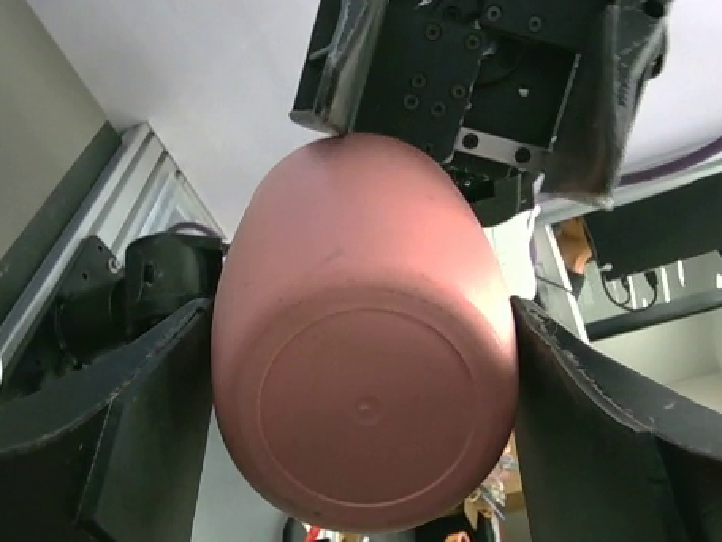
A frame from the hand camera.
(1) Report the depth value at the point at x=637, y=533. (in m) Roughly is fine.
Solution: ~0.08 m
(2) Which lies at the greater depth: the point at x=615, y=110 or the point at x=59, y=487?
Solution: the point at x=615, y=110
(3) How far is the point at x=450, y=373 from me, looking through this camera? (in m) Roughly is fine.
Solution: ~0.11 m
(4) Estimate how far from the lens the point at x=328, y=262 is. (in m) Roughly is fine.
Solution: ~0.10 m
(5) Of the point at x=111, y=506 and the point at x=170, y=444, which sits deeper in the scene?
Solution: the point at x=170, y=444
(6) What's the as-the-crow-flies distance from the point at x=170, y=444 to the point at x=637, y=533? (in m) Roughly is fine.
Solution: ~0.08 m
